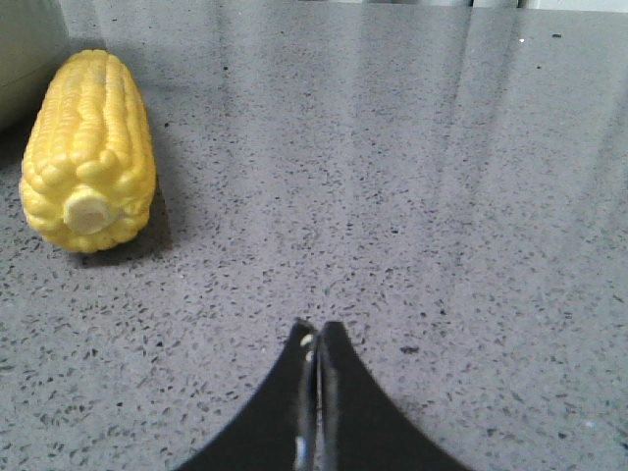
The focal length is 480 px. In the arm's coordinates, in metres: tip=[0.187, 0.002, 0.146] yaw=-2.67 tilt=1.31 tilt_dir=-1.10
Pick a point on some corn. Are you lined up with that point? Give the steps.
Corn: pixel (91, 149)
Spot straight below the gripper: (322, 440)
Offset right in the image ≈ -0.080 m
Offset up in the image ≈ 0.082 m
Image right, in the arm's axes = (cos(yaw), sin(yaw)) = (cos(-2.67), sin(-2.67)) = (-0.891, -0.454)
Image up, in the arm's axes = (-sin(yaw), cos(yaw)) = (0.454, -0.891)
Move = offset right * image right + offset up * image up = -0.080 * (-0.891, -0.454) + 0.082 * (0.454, -0.891) = (0.109, -0.037) m
Target = tip + move = (0.187, 0.002) + (0.109, -0.037) = (0.296, -0.035) m
Length of the move = sqrt(0.109^2 + (-0.037)^2) = 0.115 m
Lined up (within 0.02 m)? 0.115 >= 0.02, so no
